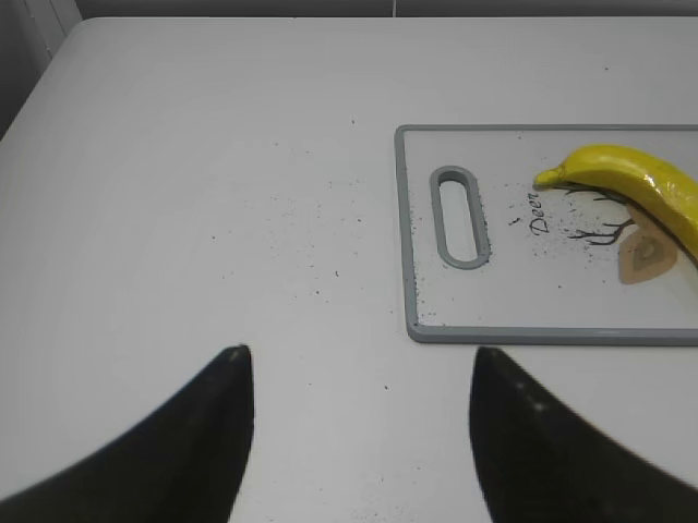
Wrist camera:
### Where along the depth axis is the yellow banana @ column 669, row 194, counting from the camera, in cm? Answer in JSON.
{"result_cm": 41.3}

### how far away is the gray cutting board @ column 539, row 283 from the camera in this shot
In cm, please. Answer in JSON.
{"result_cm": 39.7}

